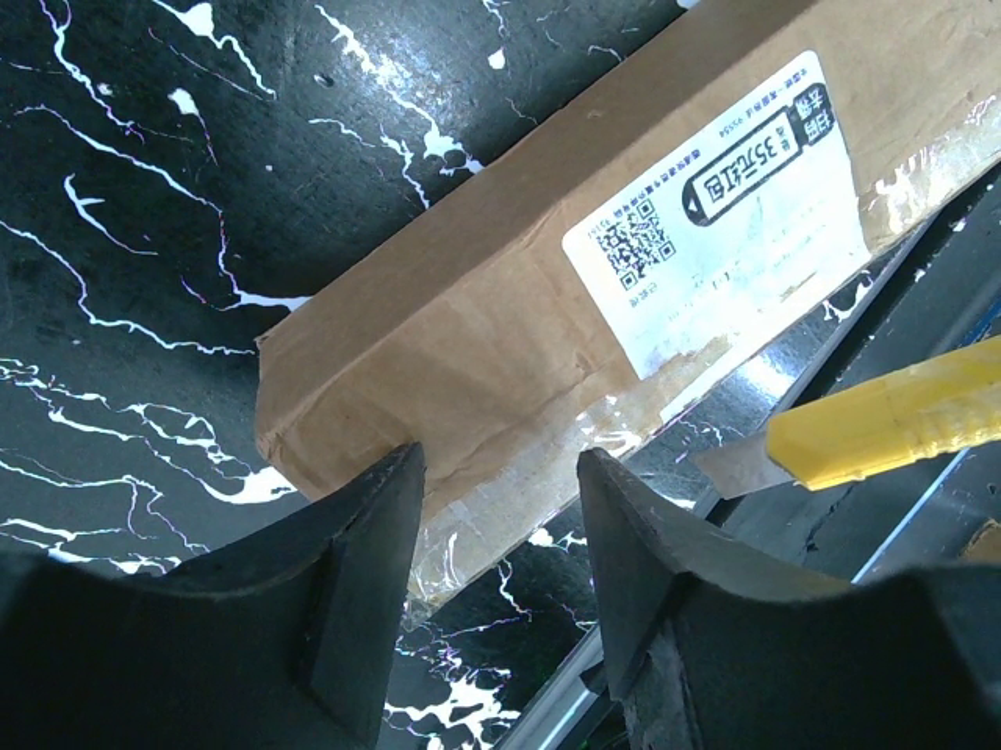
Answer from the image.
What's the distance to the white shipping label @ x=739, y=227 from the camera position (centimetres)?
15.1 centimetres
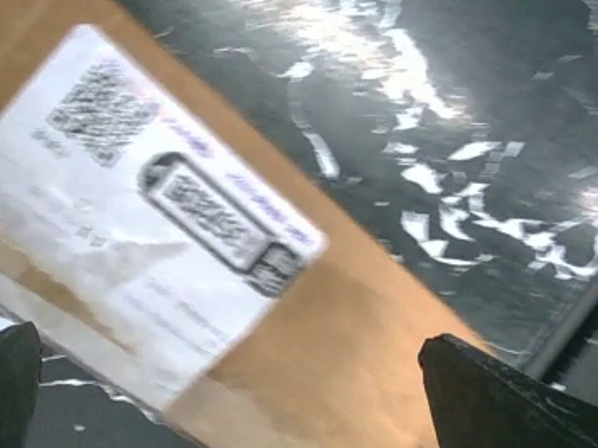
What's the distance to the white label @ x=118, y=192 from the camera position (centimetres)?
14.8 centimetres
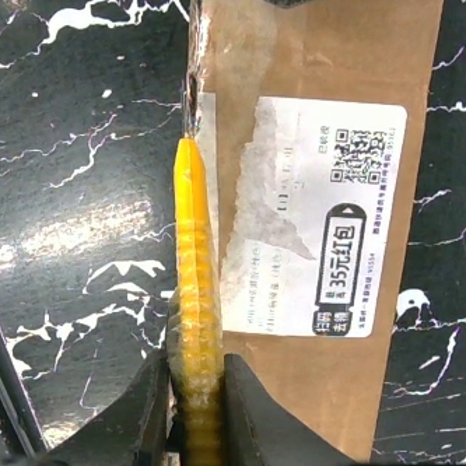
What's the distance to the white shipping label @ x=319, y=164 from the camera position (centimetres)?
16.7 centimetres
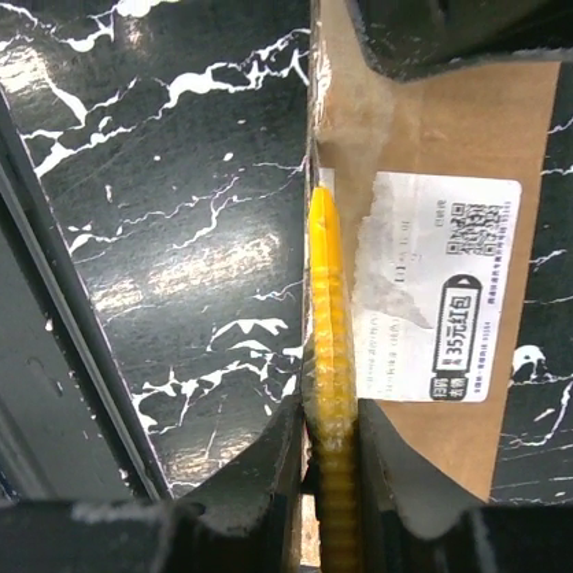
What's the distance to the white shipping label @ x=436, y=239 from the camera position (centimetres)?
16.8 centimetres
